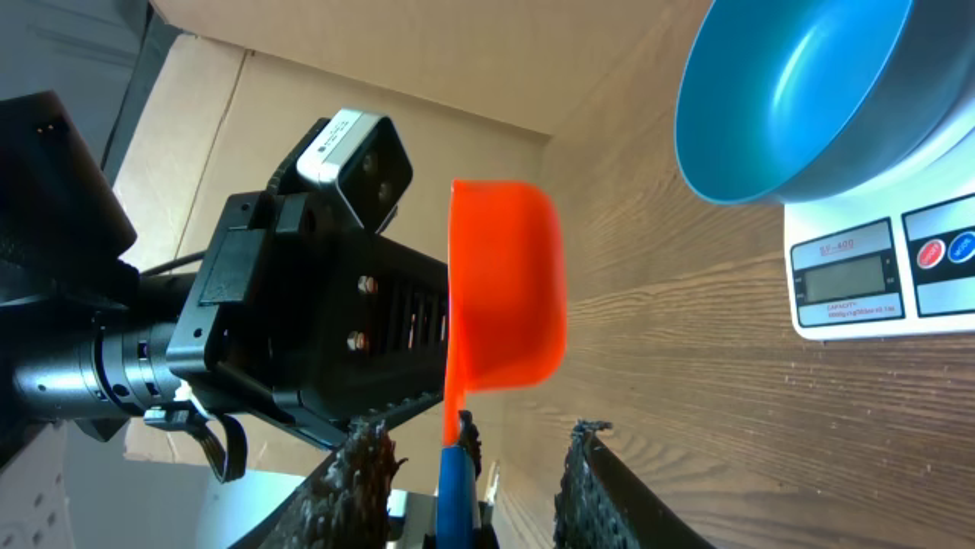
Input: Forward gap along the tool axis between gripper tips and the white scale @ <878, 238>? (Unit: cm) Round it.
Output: It's 19 cm.
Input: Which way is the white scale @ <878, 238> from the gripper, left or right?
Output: Should be right.
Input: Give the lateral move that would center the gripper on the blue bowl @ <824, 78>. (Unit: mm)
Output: 216 mm right or so.
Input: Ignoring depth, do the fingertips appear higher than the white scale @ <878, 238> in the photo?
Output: No.
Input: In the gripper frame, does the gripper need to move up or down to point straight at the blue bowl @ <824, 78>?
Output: It's up.
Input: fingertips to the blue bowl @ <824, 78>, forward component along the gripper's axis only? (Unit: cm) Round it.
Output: The blue bowl @ <824, 78>: 27 cm.
